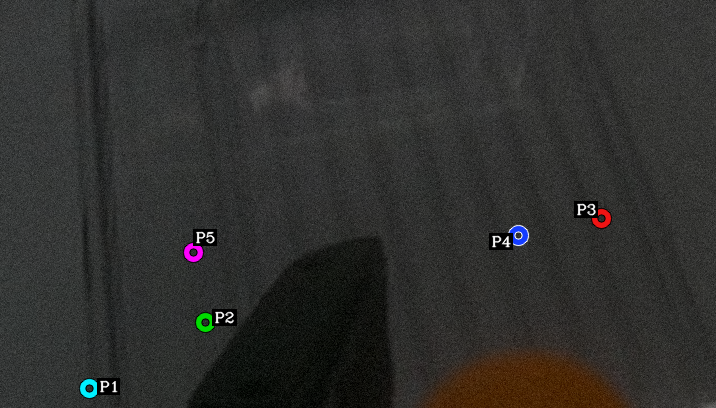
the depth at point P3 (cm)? 19.1 centimetres
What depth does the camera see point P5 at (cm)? 19.6 centimetres
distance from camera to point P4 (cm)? 19.0 centimetres
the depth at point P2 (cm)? 18.8 centimetres
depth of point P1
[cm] 18.5 centimetres
